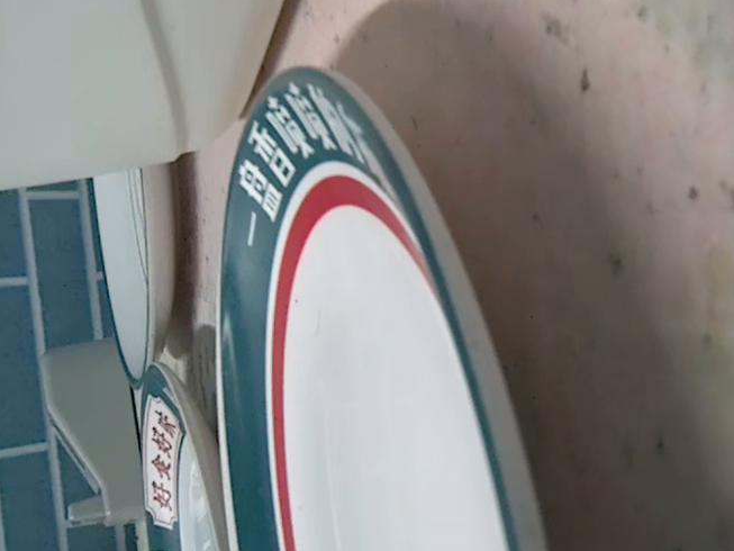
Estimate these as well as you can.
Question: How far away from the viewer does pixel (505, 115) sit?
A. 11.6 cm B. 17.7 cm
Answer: A.

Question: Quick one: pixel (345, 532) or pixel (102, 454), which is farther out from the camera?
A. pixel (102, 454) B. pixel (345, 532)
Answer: A.

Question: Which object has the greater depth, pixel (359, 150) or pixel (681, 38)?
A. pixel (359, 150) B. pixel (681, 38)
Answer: A.

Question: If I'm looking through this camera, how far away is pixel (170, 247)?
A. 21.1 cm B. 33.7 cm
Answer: B.

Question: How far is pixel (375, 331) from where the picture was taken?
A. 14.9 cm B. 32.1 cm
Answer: A.

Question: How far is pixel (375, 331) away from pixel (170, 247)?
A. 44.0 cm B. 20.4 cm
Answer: B.

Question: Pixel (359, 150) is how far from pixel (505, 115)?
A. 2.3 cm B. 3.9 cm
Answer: A.

